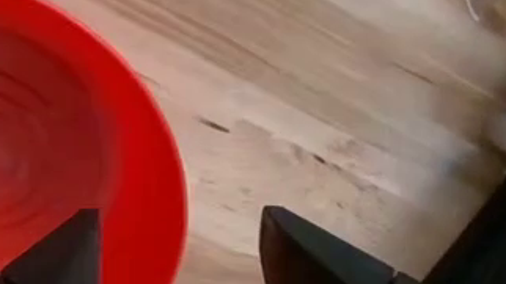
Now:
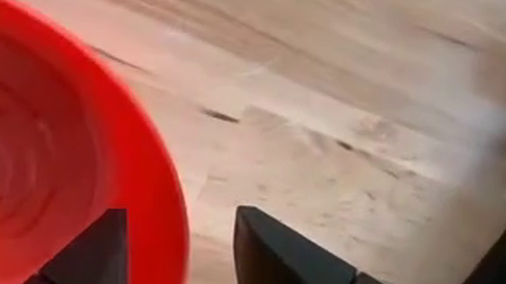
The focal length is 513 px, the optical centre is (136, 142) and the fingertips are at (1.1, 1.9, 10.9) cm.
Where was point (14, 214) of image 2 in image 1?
[24, 201]
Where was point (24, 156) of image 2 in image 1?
[38, 149]
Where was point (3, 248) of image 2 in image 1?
[11, 232]
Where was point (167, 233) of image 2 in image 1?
[167, 228]
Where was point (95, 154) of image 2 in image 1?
[103, 151]
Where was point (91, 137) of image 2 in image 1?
[102, 135]
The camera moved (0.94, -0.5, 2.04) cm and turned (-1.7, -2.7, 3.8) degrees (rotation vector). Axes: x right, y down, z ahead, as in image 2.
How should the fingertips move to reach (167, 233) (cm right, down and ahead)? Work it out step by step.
Match in image 1: (167, 228)
Lens distortion: small
With the camera's turn undone = (167, 228) rotated by (1.7, 2.7, -3.8) degrees = (196, 210)
Disparity in x = 196 - 167 = 29 px
Pixels from centre = 196 - 136 = 60 px
Depth = (focal length · move right - pixels from centre · move ahead) / disparity = (513 · 0.94 - 60 · 2.04) / 29 = (482.22 - 122.4) / 29 = 359.82 / 29 = 12.4 cm
Right of the camera = (x - centre x) · depth / focal length = (167 - 136) · 12.4 / 513 = 0.7 cm
Down from the camera = (y - centre y) · depth / focal length = (233 - 142) · 12.4 / 513 = 2.2 cm
Offset = (right, down, depth) - fingertips = (0.7, 2.2, 12.4) - (1.1, 1.9, 10.9) = (-0.4, 0.3, 1.5) cm
Would the fingertips close on that exact spot? maybe
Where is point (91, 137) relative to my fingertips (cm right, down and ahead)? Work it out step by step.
Match in image 1: (102, 135)
Lens distortion: small
With the camera's turn undone = (102, 135) rotated by (1.7, 2.7, -3.8) degrees = (125, 121)
Disparity in x = 125 - 91 = 34 px
Pixels from centre = 125 - 136 = -11 px
Depth = (focal length · move right - pixels from centre · move ahead) / disparity = (513 · 0.94 - (-11) · 2.04) / 34 = (482.22 - (-22.44)) / 34 = 504.66 / 34 = 14.8 cm
Right of the camera = (x - centre x) · depth / focal length = (91 - 136) · 14.8 / 513 = -1.3 cm
Down from the camera = (y - centre y) · depth / focal length = (137 - 142) · 14.8 / 513 = -0.1 cm
Offset = (right, down, depth) - fingertips = (-1.3, -0.1, 14.8) - (1.1, 1.9, 10.9) = (-2.4, -2.0, 3.9) cm
Would the fingertips close on that exact spot? no
